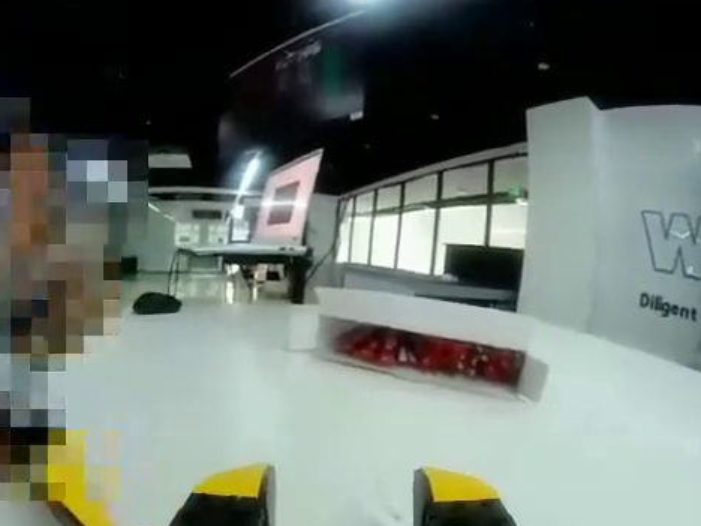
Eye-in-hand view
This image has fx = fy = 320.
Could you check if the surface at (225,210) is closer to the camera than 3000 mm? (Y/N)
N
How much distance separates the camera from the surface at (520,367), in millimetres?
289 mm
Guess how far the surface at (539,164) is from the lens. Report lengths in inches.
89.1 in
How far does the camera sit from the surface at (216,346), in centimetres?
35.9 cm
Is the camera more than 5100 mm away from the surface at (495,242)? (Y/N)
N
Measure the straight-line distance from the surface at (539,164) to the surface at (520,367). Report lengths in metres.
2.636 m
